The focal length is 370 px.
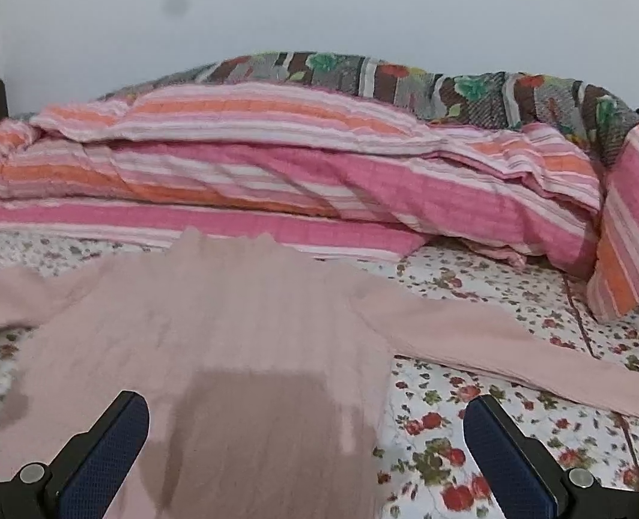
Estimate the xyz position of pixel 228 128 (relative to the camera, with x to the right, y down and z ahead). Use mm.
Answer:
(-137, -203, 532)

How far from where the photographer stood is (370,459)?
0.236 m

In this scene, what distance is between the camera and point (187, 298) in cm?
40.3

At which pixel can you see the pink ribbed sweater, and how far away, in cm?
[240, 338], 34.8 cm

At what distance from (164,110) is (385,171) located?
1.246ft

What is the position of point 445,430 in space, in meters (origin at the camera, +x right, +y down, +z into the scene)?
(0.103, 0.136, 0.263)

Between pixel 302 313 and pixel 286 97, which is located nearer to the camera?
pixel 302 313

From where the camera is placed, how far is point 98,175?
1.884 feet

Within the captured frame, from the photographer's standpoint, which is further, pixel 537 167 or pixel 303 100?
pixel 303 100

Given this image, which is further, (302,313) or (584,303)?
(584,303)

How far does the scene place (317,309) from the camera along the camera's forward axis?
39.8 centimetres

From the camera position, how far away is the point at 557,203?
0.503 metres

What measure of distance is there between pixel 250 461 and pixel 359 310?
0.216 m

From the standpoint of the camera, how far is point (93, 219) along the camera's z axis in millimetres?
568

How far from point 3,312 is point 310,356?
0.393 metres

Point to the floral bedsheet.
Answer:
[464, 462]

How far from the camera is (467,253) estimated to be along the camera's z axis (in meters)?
0.573

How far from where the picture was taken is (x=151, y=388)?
0.280 m

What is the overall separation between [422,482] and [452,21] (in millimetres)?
765
